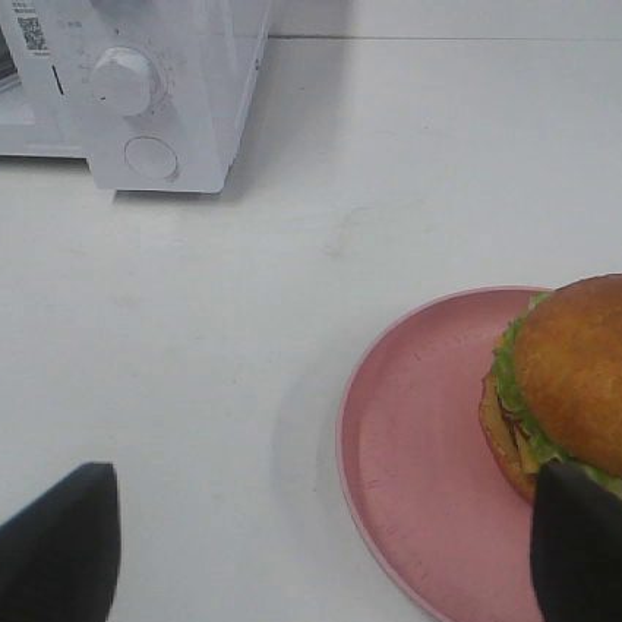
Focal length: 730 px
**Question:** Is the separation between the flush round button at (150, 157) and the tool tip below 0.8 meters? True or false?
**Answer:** true

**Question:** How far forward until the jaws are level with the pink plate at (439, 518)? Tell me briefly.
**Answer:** About 0.209 meters, forward only.

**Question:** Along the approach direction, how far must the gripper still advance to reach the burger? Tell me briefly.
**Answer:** 0.182 meters ahead.

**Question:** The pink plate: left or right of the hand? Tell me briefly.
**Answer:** Easy: right.

